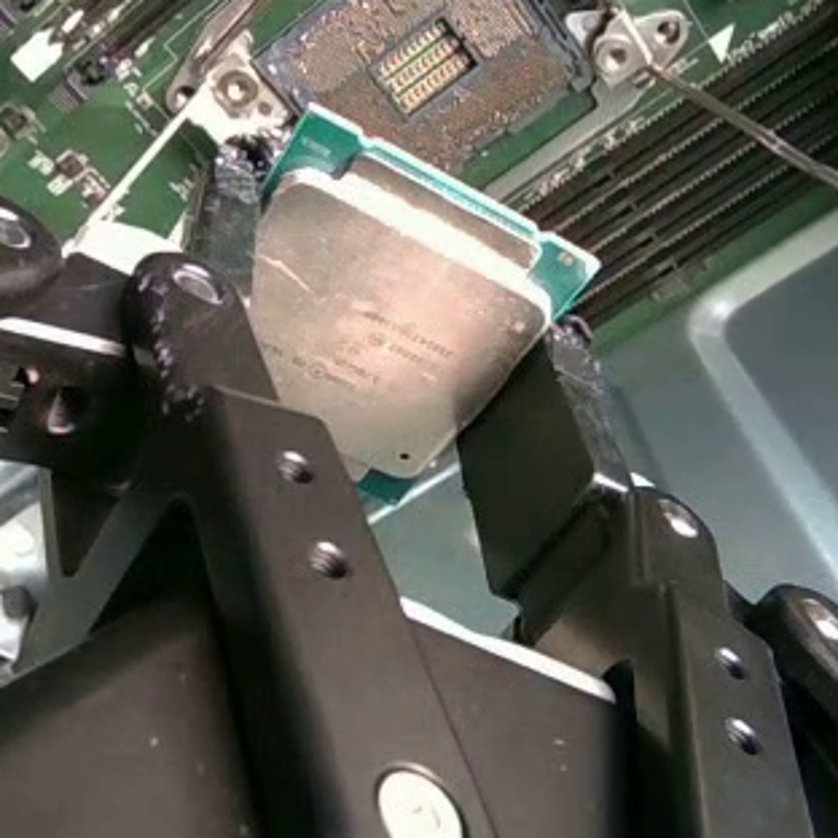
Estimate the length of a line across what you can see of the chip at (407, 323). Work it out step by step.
True size: about 4.2 cm
Edges: (255, 234), (505, 381)
Size in the image = sqrt((505 - 255)^2 + (381 - 234)^2) = 290 px
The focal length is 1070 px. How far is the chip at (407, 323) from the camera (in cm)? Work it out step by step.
Depth = focal length * true size / size in the image = 1070 * 4.2 / 290 = 15.5 cm
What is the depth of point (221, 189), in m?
0.149
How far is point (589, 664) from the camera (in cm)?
10.1
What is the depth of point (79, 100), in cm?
22.8
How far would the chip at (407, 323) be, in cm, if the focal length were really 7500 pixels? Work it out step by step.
Depth = focal length * true size / size in the image = 7500 * 4.2 / 290 = 108.6 cm
